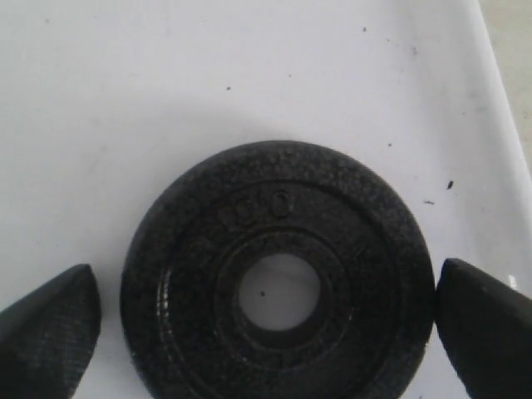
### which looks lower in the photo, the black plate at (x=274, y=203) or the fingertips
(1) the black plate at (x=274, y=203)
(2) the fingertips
(2) the fingertips

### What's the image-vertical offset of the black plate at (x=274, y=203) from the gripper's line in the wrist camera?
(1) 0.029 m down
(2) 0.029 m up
(2) 0.029 m up

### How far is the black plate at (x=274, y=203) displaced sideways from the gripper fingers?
0.001 m right.

